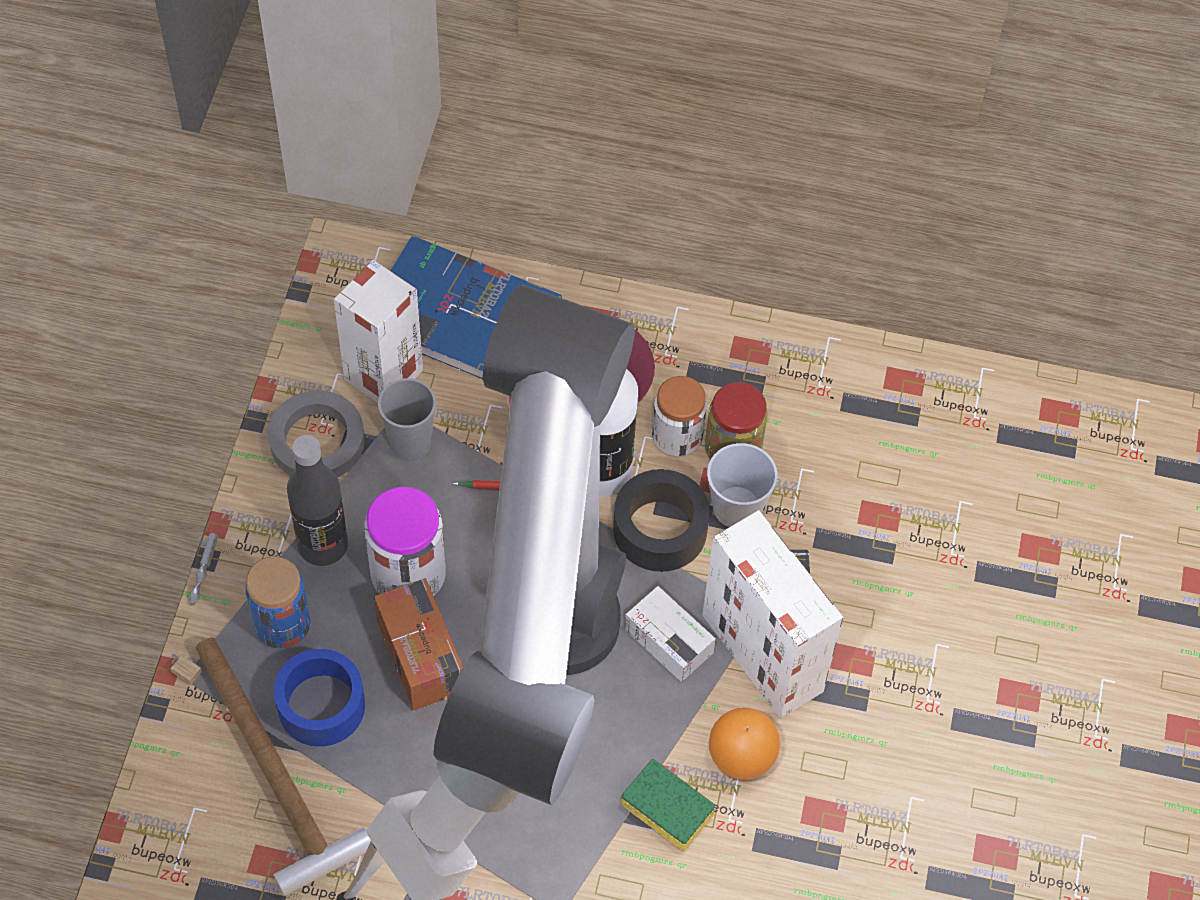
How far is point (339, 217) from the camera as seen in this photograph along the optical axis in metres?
4.06

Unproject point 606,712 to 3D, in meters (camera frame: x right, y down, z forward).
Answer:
(0.007, 0.300, 2.663)

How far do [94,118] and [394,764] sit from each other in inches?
75.59

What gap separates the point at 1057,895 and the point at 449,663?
0.72 m

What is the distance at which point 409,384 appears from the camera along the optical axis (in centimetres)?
276.9

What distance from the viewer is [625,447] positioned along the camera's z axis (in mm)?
2720

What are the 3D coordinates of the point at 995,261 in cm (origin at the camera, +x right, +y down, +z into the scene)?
(68.8, -32.8, 405.0)

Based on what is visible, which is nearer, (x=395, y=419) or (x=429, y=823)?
(x=429, y=823)

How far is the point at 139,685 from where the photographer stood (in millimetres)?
3615

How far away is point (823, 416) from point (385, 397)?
541mm

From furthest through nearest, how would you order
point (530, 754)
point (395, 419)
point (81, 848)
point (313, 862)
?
point (81, 848) > point (395, 419) > point (313, 862) > point (530, 754)

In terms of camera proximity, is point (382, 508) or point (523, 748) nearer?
point (523, 748)

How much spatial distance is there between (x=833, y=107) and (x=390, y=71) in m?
0.90

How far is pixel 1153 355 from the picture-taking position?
3962mm

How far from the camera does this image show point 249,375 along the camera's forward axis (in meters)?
3.90

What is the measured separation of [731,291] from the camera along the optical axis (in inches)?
157.70

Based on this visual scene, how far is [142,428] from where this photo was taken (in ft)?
12.61
